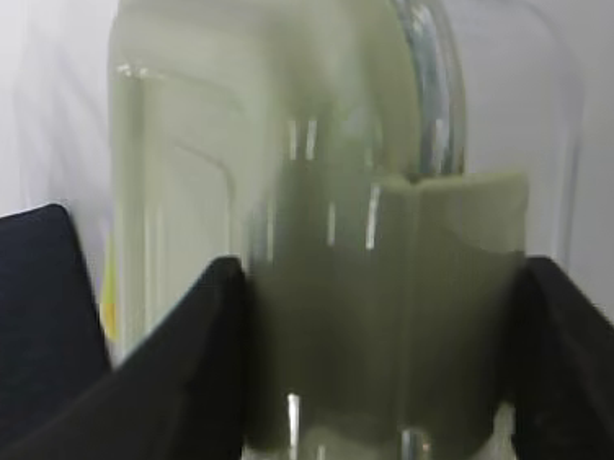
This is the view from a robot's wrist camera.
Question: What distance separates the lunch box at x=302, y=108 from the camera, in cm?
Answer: Approx. 10.0 cm

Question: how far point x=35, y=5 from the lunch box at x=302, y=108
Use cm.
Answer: Approx. 56.4 cm

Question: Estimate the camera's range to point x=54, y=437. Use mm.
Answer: Approx. 78 mm

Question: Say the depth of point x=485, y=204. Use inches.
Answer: Approx. 3.9 in

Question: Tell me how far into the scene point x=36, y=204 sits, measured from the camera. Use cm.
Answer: Approx. 67.1 cm

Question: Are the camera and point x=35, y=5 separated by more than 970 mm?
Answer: No

